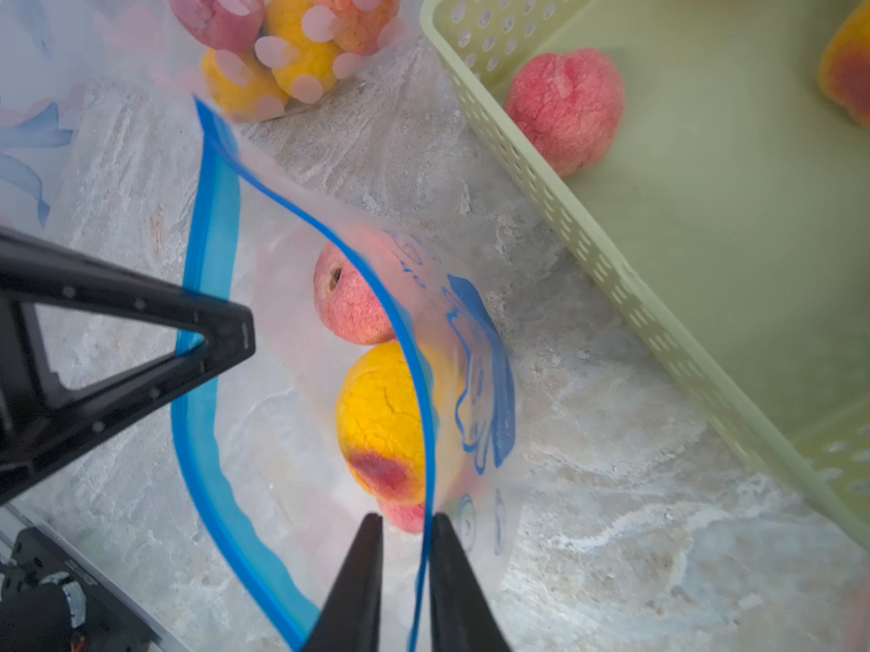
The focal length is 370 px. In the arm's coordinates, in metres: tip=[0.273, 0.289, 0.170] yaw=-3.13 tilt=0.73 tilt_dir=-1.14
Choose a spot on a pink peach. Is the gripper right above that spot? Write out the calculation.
Pink peach: pixel (350, 311)
Where the gripper would land: (493, 454)
Offset right in the picture ≈ -0.055 m
Offset up in the picture ≈ 0.074 m
Picture right, in the arm's axes = (cos(yaw), sin(yaw)) = (cos(-3.13), sin(-3.13)) = (-1.000, -0.012)
Picture up, in the arm's axes = (-sin(yaw), cos(yaw)) = (0.012, -1.000)
Move = offset right × picture right + offset up × picture up = -0.055 × (-1.000, -0.012) + 0.074 × (0.012, -1.000) = (0.056, -0.073) m
New position = tip + move = (0.273, 0.289) + (0.056, -0.073) = (0.329, 0.216) m
Distance to move = √(0.056² + (-0.073)²) = 0.092 m
Lined up (within 0.02 m)? 0.092 ≥ 0.02, so no
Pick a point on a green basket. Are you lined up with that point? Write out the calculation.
Green basket: pixel (756, 227)
Where the gripper would land: (493, 454)
Offset right in the picture ≈ 0.154 m
Offset up in the picture ≈ 0.125 m
Picture right, in the arm's axes = (cos(yaw), sin(yaw)) = (cos(-3.13), sin(-3.13)) = (-1.000, -0.012)
Picture up, in the arm's axes = (-sin(yaw), cos(yaw)) = (0.012, -1.000)
Move = offset right × picture right + offset up × picture up = 0.154 × (-1.000, -0.012) + 0.125 × (0.012, -1.000) = (-0.152, -0.127) m
New position = tip + move = (0.273, 0.289) + (-0.152, -0.127) = (0.121, 0.162) m
Distance to move = √((-0.152)² + (-0.127)²) = 0.198 m
Lined up (within 0.02 m)? 0.198 ≥ 0.02, so no
